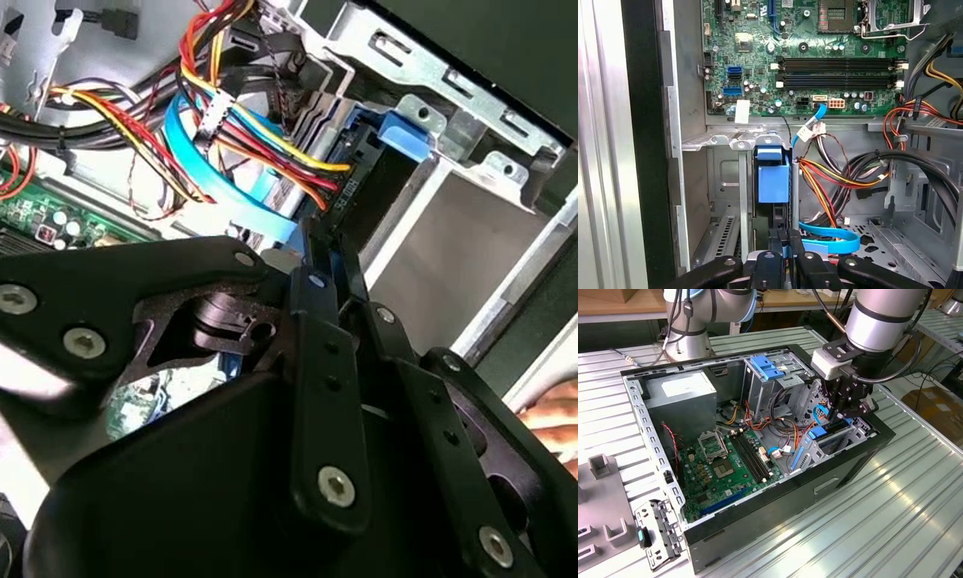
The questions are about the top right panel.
Question: Depth-wise, which is further back, the spot at (895, 213) or the spot at (821, 226)?
Answer: The spot at (895, 213) is deeper.

Question: Going by depth from the camera, is the spot at (812, 25) the nearer one relative to the spot at (850, 267)?
Answer: no

Question: Is it the spot at (842, 154) or the spot at (659, 62) that's farther from the camera?
Answer: The spot at (842, 154) is deeper.

